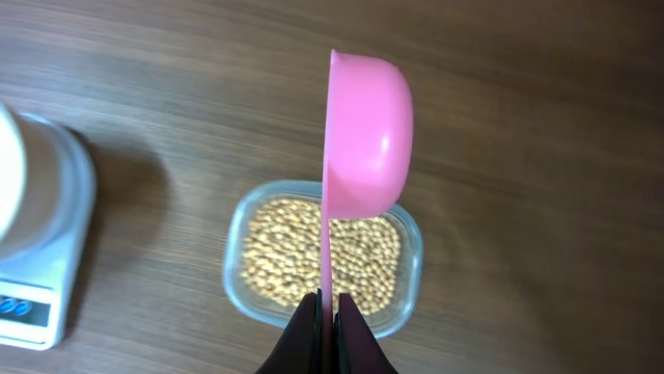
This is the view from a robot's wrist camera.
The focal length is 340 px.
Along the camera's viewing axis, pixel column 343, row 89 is 0.12 meters out.
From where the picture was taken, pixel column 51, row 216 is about 0.30 meters away.
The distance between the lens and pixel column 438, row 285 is 0.35 meters.
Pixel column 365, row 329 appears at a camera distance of 0.07 meters.
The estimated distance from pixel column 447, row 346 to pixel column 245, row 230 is 0.24 meters.
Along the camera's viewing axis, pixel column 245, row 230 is 0.29 meters out.
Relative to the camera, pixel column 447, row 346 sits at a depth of 0.34 meters.
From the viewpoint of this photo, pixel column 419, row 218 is 0.35 meters away.
